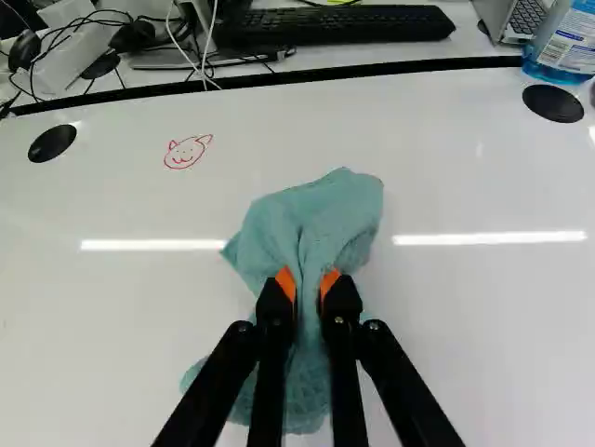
camera-to-surface at <147, 353> distance ... 0.218 m.
sensor-to-surface at <279, 326> distance ... 0.127 m.
depth of the surface at <297, 126> ... 0.345 m.
the surface at <485, 154> to the surface at <517, 391> dist ... 0.274 m.
line length the surface at <147, 353> to the surface at <149, 185> ... 0.221 m.
z offset the surface at <138, 97> from the surface at <517, 391> ... 0.234 m.
